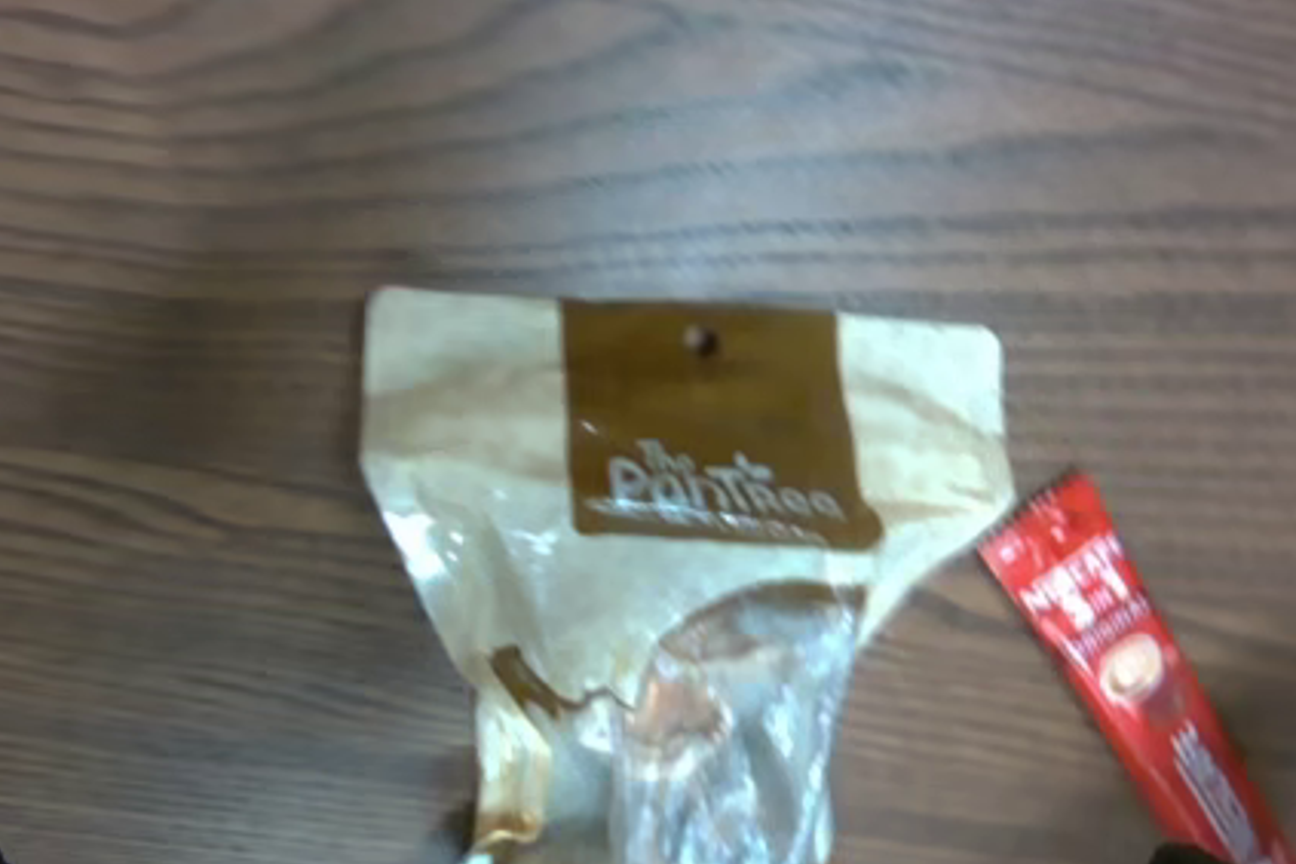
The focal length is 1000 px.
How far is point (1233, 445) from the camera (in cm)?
25.9
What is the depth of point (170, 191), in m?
0.228
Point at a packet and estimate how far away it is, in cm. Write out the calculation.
Pixel: (1055, 553)
Endpoints: (1103, 733), (1197, 682)
Size in the image = √((1197 - 1103)² + (733 - 682)²) = 107 px
True size ≈ 2.9 cm
Depth = focal length · true size / size in the image = 1000 · 2.9 / 107 = 27.1 cm
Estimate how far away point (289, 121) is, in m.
0.226
